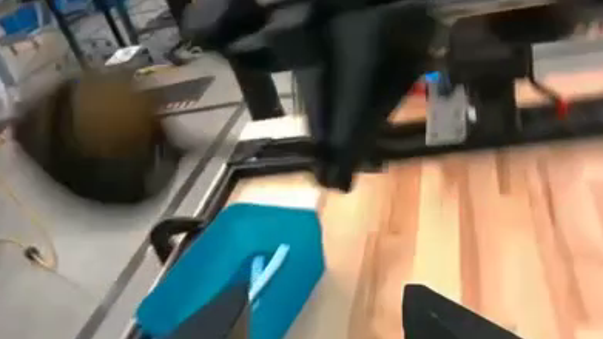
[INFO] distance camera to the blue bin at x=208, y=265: 54.7 centimeters.
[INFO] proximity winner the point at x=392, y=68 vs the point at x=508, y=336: The point at x=508, y=336.
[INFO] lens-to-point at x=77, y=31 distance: 472.1 centimeters.
